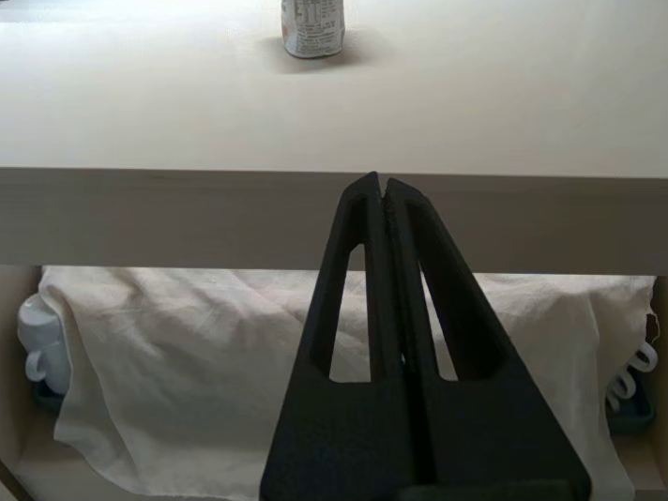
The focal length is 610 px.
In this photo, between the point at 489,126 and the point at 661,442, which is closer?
the point at 489,126

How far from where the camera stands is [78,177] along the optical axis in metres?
0.399

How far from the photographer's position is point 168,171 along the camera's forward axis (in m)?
0.394

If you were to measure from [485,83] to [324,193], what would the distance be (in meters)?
0.168

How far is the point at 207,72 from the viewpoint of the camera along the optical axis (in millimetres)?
480

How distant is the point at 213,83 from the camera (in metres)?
0.468

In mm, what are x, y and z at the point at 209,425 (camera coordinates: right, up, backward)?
(-157, -219, -776)

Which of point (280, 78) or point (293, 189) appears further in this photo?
point (280, 78)

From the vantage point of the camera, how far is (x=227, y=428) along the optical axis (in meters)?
0.776

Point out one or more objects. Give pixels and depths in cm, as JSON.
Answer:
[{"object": "worktop", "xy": [574, 113], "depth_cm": 43.9}]

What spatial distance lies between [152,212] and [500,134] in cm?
24.7

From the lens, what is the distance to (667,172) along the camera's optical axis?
1.286ft

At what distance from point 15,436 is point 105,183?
517mm

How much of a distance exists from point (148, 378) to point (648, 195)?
58.7cm

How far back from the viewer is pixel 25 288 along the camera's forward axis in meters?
0.767

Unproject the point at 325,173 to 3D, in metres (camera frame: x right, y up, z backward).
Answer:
(-0.006, 0.050, -0.391)

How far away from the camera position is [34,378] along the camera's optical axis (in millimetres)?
720
